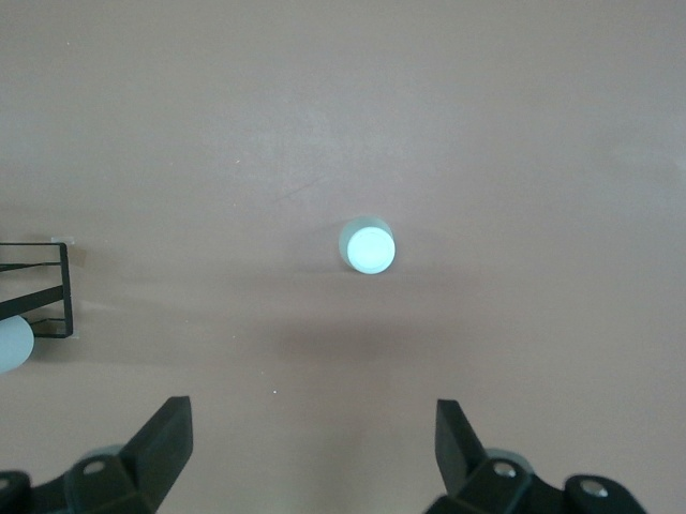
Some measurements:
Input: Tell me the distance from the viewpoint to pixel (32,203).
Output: 55 cm
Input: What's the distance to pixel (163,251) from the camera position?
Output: 56 cm
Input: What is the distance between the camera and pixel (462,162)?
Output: 56 cm
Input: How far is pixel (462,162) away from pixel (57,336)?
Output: 61 cm
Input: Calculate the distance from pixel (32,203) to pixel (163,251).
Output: 18 cm
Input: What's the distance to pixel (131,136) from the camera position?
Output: 54 cm
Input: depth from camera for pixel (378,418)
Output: 60 cm
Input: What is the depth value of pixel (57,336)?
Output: 57 cm
